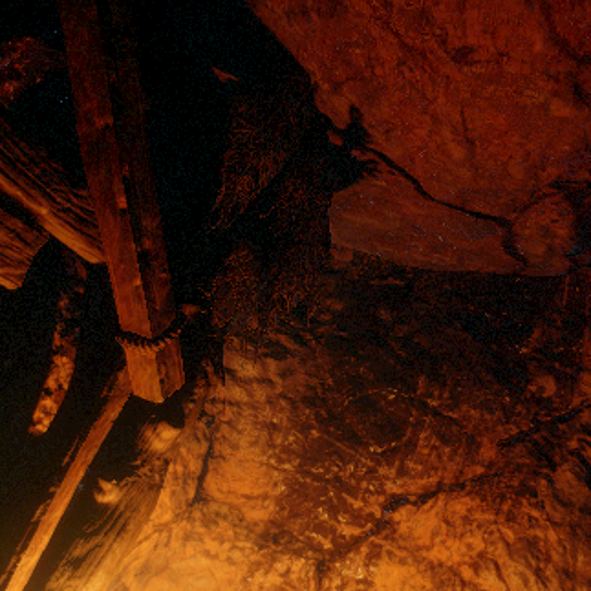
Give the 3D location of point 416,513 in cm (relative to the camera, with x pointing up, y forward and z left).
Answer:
(-150, 389, -84)

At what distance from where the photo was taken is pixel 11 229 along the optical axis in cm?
239

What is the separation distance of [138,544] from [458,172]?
303 cm

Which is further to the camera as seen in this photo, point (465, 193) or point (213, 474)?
point (213, 474)

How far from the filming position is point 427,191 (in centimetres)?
368

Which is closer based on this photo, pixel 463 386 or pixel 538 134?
pixel 538 134

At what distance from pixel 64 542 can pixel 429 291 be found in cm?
298

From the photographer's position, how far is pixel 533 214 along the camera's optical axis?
3403mm

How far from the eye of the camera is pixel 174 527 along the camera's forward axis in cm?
408

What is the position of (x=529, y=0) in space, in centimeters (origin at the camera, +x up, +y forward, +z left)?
(115, 221, -92)

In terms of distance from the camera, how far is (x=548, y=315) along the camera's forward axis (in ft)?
13.1

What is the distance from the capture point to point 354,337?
15.4 feet

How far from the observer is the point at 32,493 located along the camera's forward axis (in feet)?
8.36

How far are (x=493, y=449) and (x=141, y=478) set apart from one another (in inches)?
89.4

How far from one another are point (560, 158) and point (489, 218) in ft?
2.61

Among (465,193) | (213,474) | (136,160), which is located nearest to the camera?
(136,160)

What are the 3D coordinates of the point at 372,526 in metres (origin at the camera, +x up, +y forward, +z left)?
(-1.62, 4.00, -0.55)

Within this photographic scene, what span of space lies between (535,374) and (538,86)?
7.04 feet

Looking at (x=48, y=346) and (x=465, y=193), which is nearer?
(x=48, y=346)

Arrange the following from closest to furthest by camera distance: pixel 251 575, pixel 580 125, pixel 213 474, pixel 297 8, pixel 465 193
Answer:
pixel 580 125 < pixel 297 8 < pixel 465 193 < pixel 251 575 < pixel 213 474

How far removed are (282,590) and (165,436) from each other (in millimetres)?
1805

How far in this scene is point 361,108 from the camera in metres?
3.22

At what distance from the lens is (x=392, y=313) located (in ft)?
15.2
